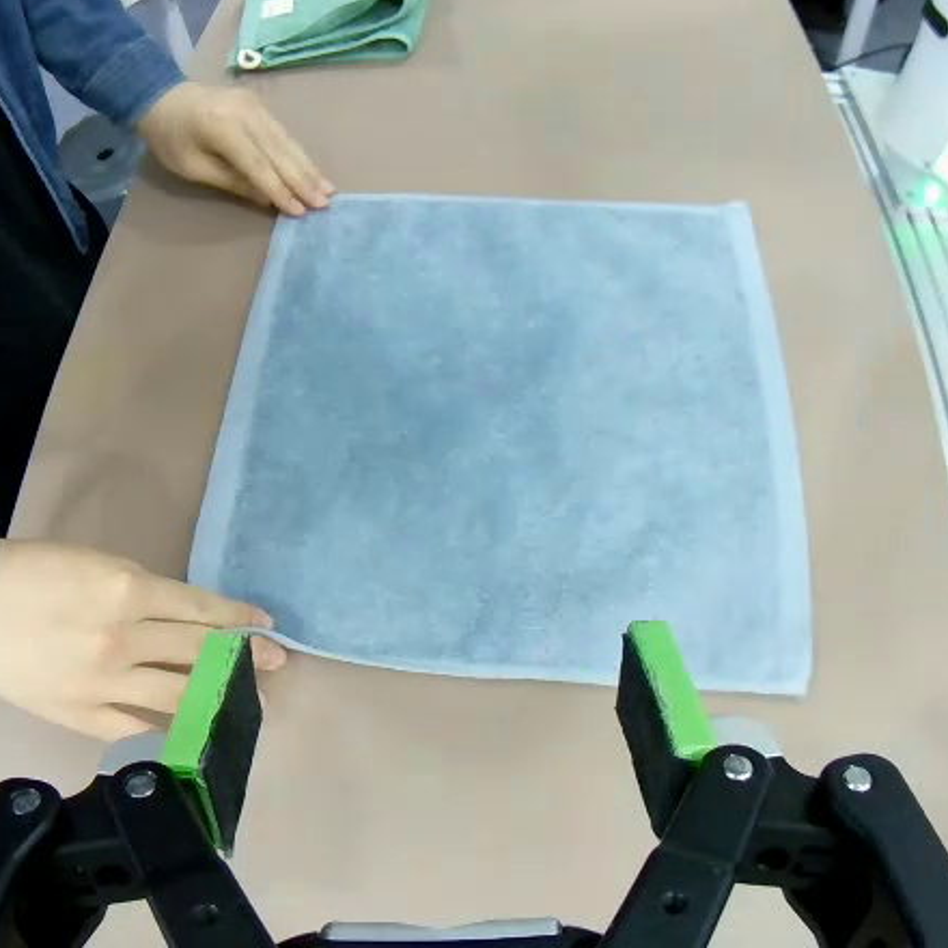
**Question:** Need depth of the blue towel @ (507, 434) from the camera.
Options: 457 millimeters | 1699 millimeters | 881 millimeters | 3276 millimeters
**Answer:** 457 millimeters

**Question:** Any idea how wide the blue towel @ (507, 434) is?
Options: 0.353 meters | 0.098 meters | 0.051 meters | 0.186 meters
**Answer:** 0.353 meters

